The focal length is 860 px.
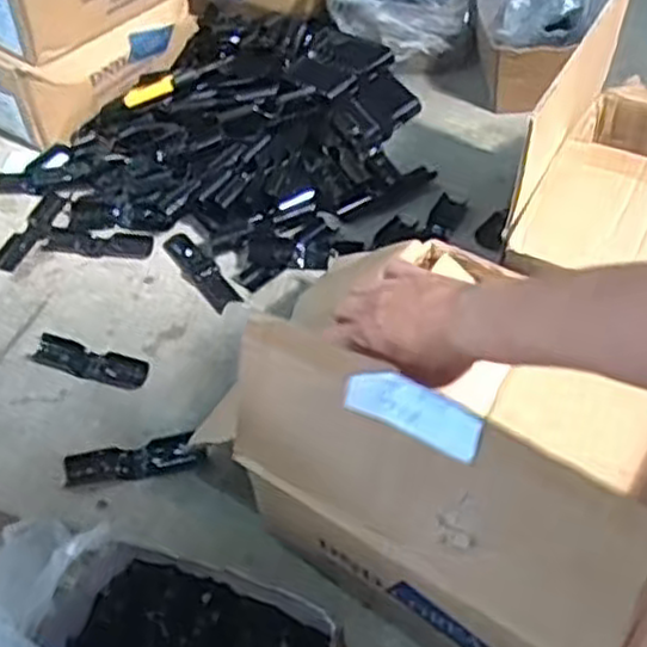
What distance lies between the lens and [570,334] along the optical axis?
1.590 ft

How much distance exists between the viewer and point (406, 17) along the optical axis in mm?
1126

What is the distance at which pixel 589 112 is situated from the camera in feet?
3.076

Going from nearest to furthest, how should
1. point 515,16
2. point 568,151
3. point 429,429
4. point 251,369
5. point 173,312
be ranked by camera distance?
1. point 429,429
2. point 251,369
3. point 568,151
4. point 173,312
5. point 515,16

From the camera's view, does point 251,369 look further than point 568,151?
No

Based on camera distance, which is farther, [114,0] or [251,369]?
[114,0]

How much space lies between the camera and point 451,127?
110.2 centimetres

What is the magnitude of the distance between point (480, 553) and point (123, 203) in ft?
2.115

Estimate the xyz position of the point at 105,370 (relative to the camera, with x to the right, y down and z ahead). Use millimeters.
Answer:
(-221, 47, 896)

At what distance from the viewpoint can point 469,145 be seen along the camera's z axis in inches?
42.59

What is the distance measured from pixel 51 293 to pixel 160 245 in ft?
0.425

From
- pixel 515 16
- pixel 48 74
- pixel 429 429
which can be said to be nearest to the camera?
pixel 429 429

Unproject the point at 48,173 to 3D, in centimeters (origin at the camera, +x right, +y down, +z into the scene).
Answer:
(-33.9, -18.6, 107.5)

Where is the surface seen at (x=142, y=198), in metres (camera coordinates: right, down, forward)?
(-0.212, -0.148, 1.019)

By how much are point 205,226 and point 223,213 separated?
0.027 m

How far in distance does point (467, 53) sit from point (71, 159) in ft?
1.764

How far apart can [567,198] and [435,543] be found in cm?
35.2

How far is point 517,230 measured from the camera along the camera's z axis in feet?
2.533

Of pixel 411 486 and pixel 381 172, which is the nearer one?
pixel 411 486

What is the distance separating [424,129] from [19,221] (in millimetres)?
508

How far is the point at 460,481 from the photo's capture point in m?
0.550

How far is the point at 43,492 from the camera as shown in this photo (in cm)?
81.2

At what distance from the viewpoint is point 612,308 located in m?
0.459
